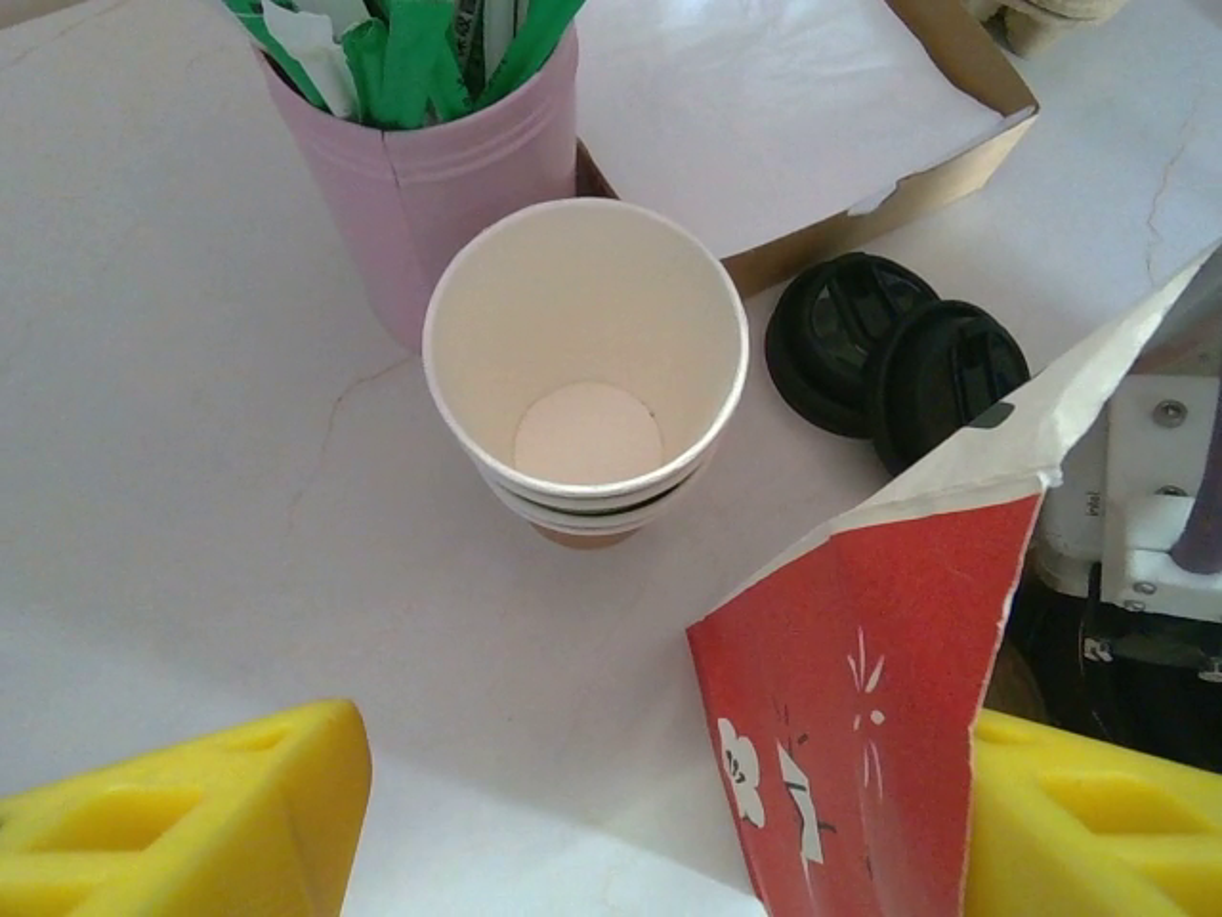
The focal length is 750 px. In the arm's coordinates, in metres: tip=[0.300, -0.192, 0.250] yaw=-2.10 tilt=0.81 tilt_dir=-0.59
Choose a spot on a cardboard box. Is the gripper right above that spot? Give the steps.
Cardboard box: at (951, 37)
Going straight down, the gripper lands at: (586, 741)
Error right in the image ≈ 0.188 m
Error up in the image ≈ 0.344 m
Image right, in the arm's axes = (cos(yaw), sin(yaw)) = (cos(-2.10), sin(-2.10)) = (-0.505, -0.863)
Image up, in the arm's axes = (-sin(yaw), cos(yaw)) = (0.863, -0.505)
Move = error right × image right + error up × image up = 0.188 × (-0.505, -0.863) + 0.344 × (0.863, -0.505) = (0.202, -0.336) m
New position = tip + move = (0.300, -0.192) + (0.202, -0.336) = (0.502, -0.528) m
Length of the move = √(0.202² + (-0.336)²) = 0.392 m
Lined up (within 0.02 m)? 0.392 ≥ 0.02, so no
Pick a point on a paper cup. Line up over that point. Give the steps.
Paper cup: at (587, 325)
Going straight down, the gripper lands at: (586, 741)
Error right in the image ≈ -0.003 m
Error up in the image ≈ 0.137 m
Image right, in the arm's axes = (cos(yaw), sin(yaw)) = (cos(-2.10), sin(-2.10)) = (-0.505, -0.863)
Image up, in the arm's axes = (-sin(yaw), cos(yaw)) = (0.863, -0.505)
Move = error right × image right + error up × image up = -0.003 × (-0.505, -0.863) + 0.137 × (0.863, -0.505) = (0.120, -0.067) m
New position = tip + move = (0.300, -0.192) + (0.120, -0.067) = (0.420, -0.259) m
Length of the move = √(0.120² + (-0.067)²) = 0.137 m
Lined up before moving (within 0.02 m)? 0.137 ≥ 0.02, so no
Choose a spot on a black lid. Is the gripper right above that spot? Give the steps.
Black lid: at (948, 362)
Going straight down, the gripper lands at: (586, 741)
Error right in the image ≈ 0.154 m
Error up in the image ≈ 0.151 m
Image right, in the arm's axes = (cos(yaw), sin(yaw)) = (cos(-2.10), sin(-2.10)) = (-0.505, -0.863)
Image up, in the arm's axes = (-sin(yaw), cos(yaw)) = (0.863, -0.505)
Move = error right × image right + error up × image up = 0.154 × (-0.505, -0.863) + 0.151 × (0.863, -0.505) = (0.053, -0.209) m
New position = tip + move = (0.300, -0.192) + (0.053, -0.209) = (0.353, -0.401) m
Length of the move = √(0.053² + (-0.209)²) = 0.216 m
Lined up (within 0.02 m)? 0.216 ≥ 0.02, so no
